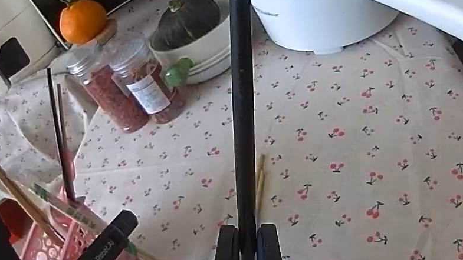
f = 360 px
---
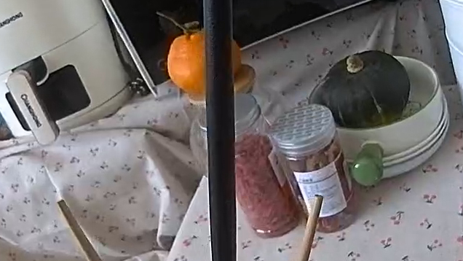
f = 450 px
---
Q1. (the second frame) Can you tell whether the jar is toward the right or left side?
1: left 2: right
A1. 2

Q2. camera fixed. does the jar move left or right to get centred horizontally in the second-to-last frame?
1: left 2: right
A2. 2

